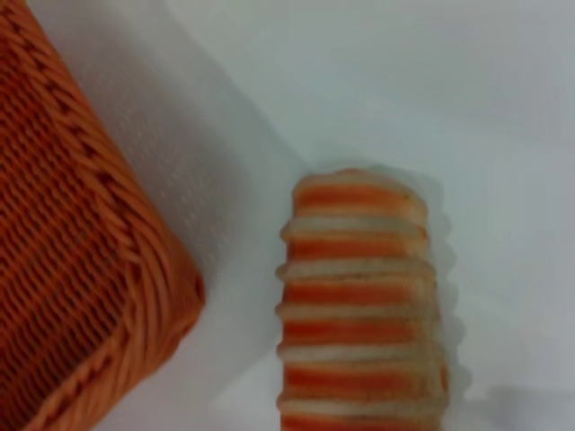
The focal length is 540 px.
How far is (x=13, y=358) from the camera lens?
0.284 m

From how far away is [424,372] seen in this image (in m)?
0.207

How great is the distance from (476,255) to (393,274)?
4.5 centimetres

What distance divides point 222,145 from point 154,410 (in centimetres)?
13.7

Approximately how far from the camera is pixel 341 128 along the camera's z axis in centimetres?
26.2

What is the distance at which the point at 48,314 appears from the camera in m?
0.281

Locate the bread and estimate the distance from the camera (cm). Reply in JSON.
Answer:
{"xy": [359, 297], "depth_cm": 21.3}

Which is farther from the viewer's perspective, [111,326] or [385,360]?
[111,326]

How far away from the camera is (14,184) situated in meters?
0.300

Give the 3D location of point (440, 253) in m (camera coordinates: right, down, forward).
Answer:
(0.064, 0.016, 0.239)

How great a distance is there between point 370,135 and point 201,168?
8.9 centimetres

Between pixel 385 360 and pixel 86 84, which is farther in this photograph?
pixel 86 84

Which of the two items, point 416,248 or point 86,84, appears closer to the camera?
point 416,248

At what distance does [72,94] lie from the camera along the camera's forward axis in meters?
0.204

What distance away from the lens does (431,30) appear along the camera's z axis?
258mm

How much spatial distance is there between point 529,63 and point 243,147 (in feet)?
0.451

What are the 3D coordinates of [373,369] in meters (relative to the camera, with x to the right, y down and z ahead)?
(0.030, 0.057, 0.205)

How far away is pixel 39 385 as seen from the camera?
0.910ft
